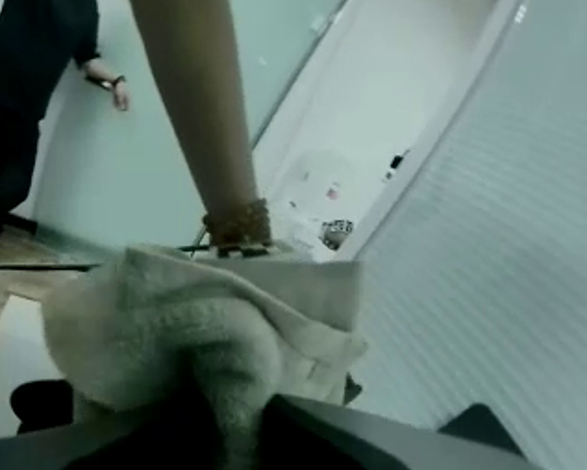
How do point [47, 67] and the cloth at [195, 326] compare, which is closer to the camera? the cloth at [195, 326]
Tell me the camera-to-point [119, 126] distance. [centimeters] 134.5cm
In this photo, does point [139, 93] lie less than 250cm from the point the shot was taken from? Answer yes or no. yes
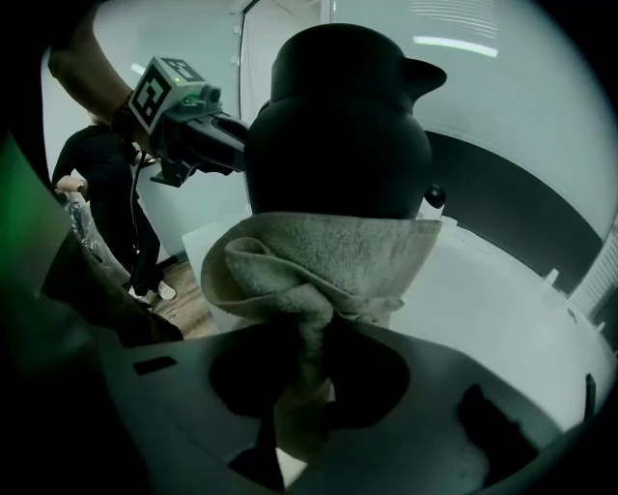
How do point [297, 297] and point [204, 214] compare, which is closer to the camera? point [297, 297]
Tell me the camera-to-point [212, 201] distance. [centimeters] 139.3cm
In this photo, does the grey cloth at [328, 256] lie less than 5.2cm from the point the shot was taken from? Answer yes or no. no
